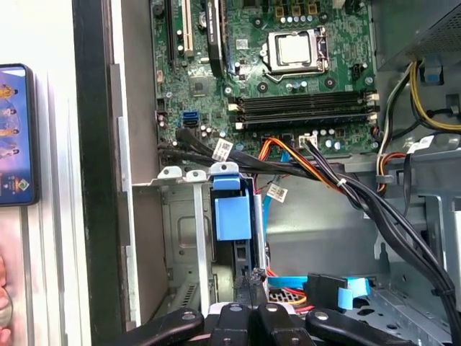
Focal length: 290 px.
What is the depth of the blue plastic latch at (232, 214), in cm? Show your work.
True size ≈ 2.6 cm
Edge pixels: (231, 198), (234, 240)
Size in the image = sqrt((234 - 231)^2 + (240 - 198)^2) = 42 px
Distance from the camera = focal length * true size / size in the image = 290 * 2.6 / 42 = 18.0 cm
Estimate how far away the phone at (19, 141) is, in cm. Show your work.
True size ≈ 16.4 cm
Edge pixels: (19, 64), (19, 205)
Size in the image = 205 - 64 = 141 px
Distance from the camera = focal length * true size / size in the image = 290 * 16.4 / 141 = 33.7 cm
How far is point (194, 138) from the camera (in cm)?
25.7
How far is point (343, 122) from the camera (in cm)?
31.4
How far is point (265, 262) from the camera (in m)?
0.186
